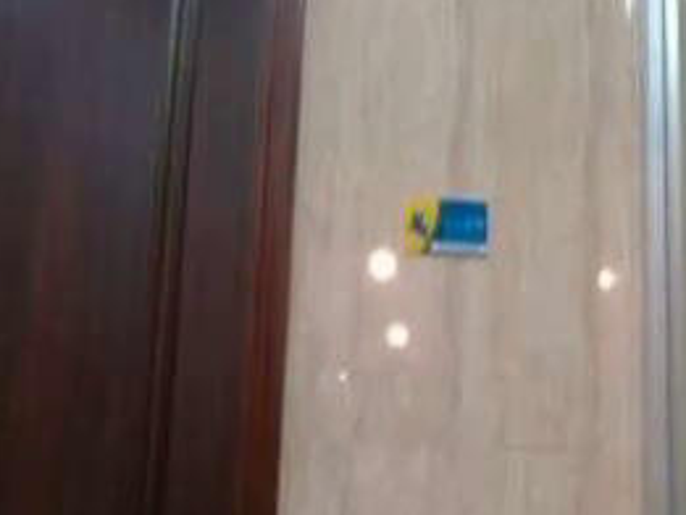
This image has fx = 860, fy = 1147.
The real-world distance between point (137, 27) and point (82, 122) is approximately 13.9 centimetres.
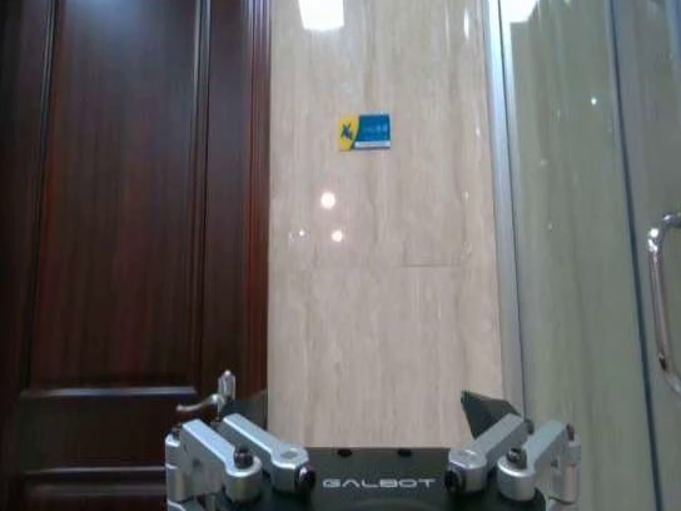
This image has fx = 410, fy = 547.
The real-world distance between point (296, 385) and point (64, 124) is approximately 78.7 centimetres.
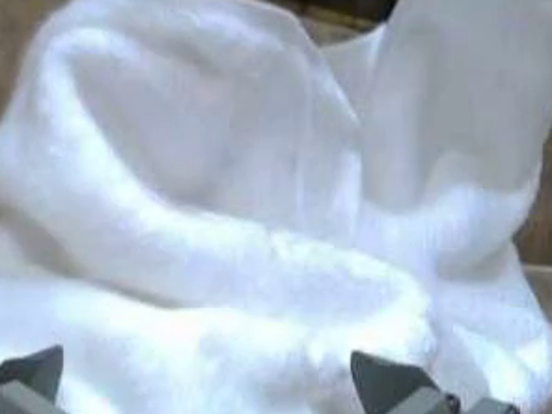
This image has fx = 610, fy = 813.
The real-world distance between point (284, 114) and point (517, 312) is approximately 17.7 centimetres.
